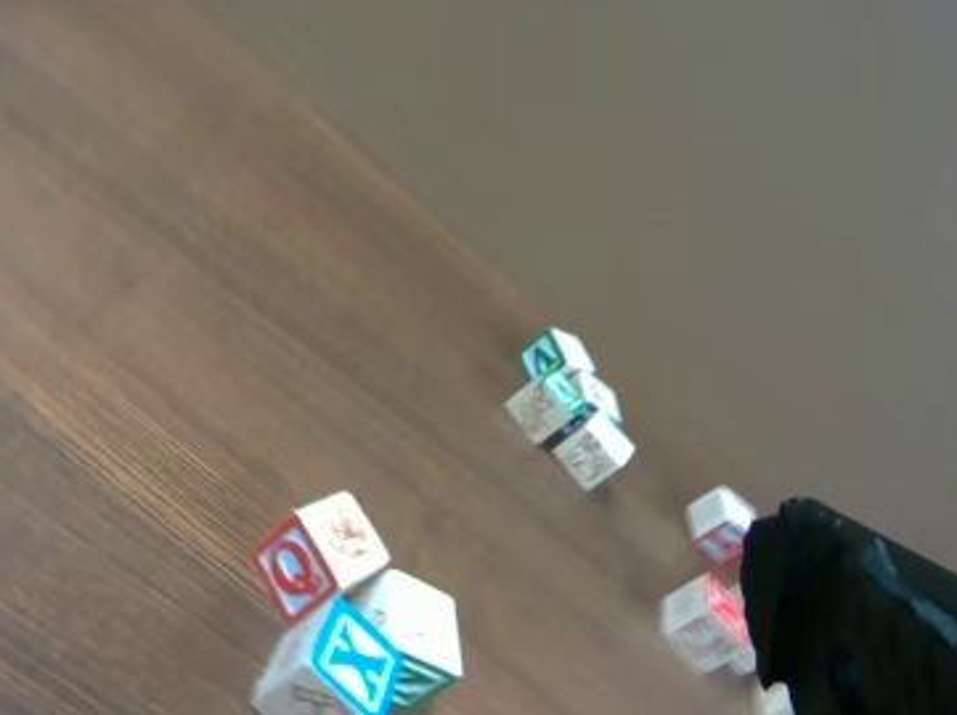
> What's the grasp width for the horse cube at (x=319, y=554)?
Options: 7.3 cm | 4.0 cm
4.0 cm
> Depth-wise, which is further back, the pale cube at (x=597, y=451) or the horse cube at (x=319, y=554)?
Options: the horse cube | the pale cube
the pale cube
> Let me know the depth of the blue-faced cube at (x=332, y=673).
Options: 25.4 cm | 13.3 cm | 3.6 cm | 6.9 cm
25.4 cm
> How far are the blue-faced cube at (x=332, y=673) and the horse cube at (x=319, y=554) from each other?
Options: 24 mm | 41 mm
41 mm
